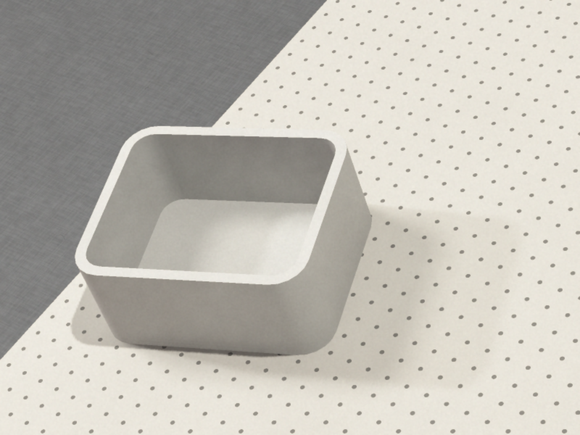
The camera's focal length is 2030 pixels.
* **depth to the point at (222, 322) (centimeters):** 78.5
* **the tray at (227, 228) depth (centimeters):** 84.0
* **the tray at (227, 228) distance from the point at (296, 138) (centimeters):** 5.6
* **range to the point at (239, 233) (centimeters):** 83.6
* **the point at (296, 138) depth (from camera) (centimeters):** 80.7
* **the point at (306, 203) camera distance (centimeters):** 83.7
